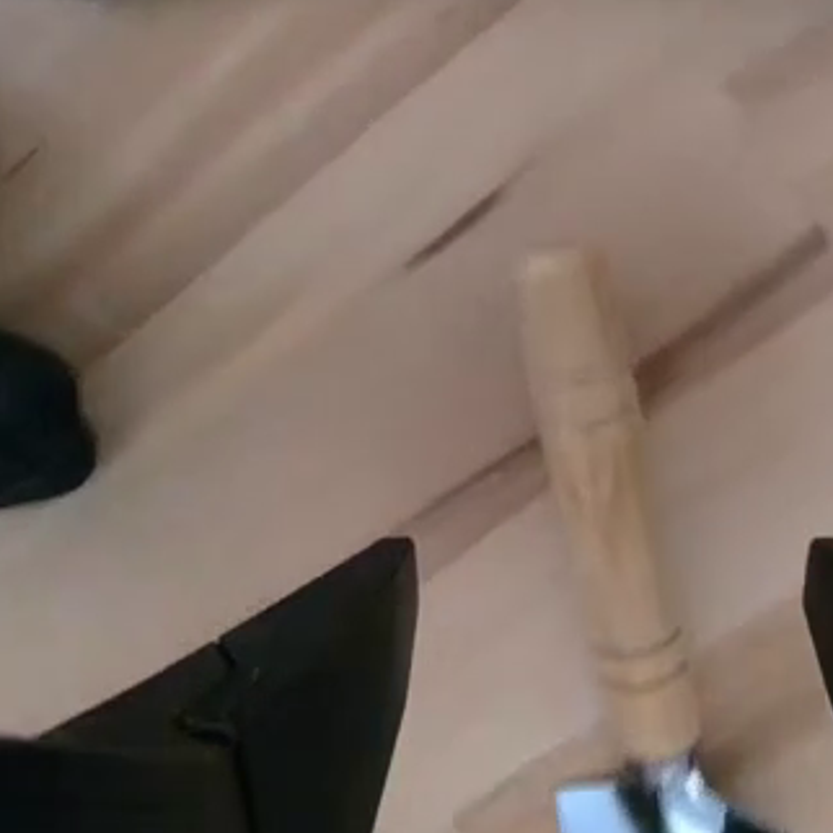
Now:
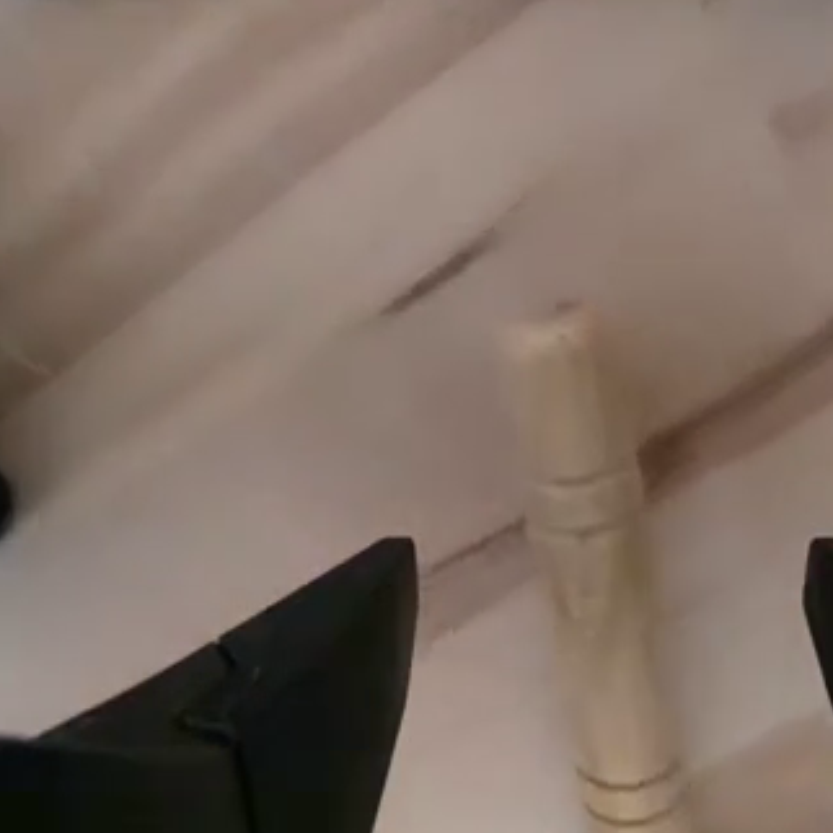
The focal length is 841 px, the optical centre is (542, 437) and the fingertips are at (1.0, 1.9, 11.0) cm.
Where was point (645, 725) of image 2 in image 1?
[651, 597]
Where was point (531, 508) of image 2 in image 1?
[543, 417]
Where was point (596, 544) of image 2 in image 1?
[601, 436]
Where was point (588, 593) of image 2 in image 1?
[597, 478]
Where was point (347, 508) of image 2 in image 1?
[384, 439]
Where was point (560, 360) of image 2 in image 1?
[563, 278]
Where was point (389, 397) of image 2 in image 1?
[416, 337]
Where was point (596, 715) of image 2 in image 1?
[608, 588]
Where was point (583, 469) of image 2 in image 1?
[587, 375]
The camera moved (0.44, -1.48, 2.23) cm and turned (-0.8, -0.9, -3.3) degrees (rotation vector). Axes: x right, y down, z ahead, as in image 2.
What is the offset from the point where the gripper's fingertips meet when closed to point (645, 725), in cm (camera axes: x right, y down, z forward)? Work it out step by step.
Same point in image 1: (651, 597)
Lens distortion: small
Without the rotation = (651, 597) rotated by (0.8, 0.9, 3.3) degrees = (655, 592)
Parallax in y = 592 - 725 = -133 px
Pixels from centre = 592 - 437 = 155 px
Depth = (focal length × move down - pixels from centre × move ahead) / parallax = (841 × (-1.48) - 155 × 2.23) / (-133) = (-1244.68 - 345.65) / (-133) = -1590.33 / (-133) = 12.0 cm
Right of the camera = (x - centre x) × depth / focal length = (645 - 542) × 12.0 / 841 = 1.5 cm
Down from the camera = (y - centre y) × depth / focal length = (725 - 437) × 12.0 / 841 = 4.1 cm
From the fingertips = (right, down, depth) - fingertips = (1.5, 4.1, 12.0) - (1.0, 1.9, 11.0) = (0.5, 2.2, 1.0) cm
Would the fingertips close on that exact spot? no
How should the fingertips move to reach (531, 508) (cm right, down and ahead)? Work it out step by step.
Same point in image 1: (543, 417)
Lens distortion: small
Without the rotation = (543, 417) rotated by (0.8, 0.9, 3.3) degrees = (558, 406)
Parallax in y = 406 - 508 = -102 px
Pixels from centre = 406 - 437 = -31 px
Depth = (focal length × move down - pixels from centre × move ahead) / parallax = (841 × (-1.48) - (-31) × 2.23) / (-102) = (-1244.68 - (-69.13)) / (-102) = -1175.55 / (-102) = 11.5 cm
Right of the camera = (x - centre x) × depth / focal length = (531 - 542) × 11.5 / 841 = -0.2 cm
Down from the camera = (y - centre y) × depth / focal length = (508 - 437) × 11.5 / 841 = 1.0 cm
From the fingertips = (right, down, depth) - fingertips = (-0.2, 1.0, 11.5) - (1.0, 1.9, 11.0) = (-1.2, -0.9, 0.5) cm
Would the fingertips close on that exact spot? maybe
